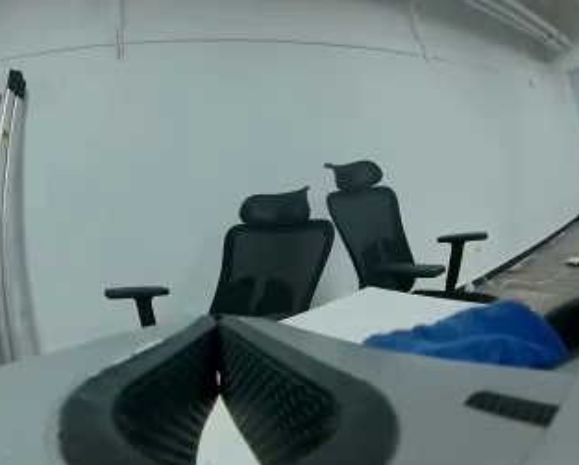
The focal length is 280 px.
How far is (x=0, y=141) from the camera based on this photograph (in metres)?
0.916

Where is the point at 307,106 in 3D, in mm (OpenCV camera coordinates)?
(159, -885, 1873)

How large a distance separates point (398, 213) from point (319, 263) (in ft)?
2.549

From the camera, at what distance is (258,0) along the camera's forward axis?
170.2 centimetres

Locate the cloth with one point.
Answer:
[468, 338]

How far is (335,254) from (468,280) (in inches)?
53.59

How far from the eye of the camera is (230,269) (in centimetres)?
128.0

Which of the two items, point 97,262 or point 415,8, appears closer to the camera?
point 97,262

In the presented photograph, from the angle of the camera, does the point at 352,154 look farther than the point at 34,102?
Yes

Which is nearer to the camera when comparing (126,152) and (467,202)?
(126,152)

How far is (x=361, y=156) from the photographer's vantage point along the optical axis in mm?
2048

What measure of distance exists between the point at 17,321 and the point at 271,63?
7.974 feet

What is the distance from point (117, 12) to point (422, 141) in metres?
2.626

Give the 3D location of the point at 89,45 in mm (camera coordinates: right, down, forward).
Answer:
(-1284, -1219, 1245)

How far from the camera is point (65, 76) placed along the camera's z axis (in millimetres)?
1206

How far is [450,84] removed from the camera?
2.489 metres

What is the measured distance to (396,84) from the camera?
220.0 centimetres

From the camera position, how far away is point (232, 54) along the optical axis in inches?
64.82
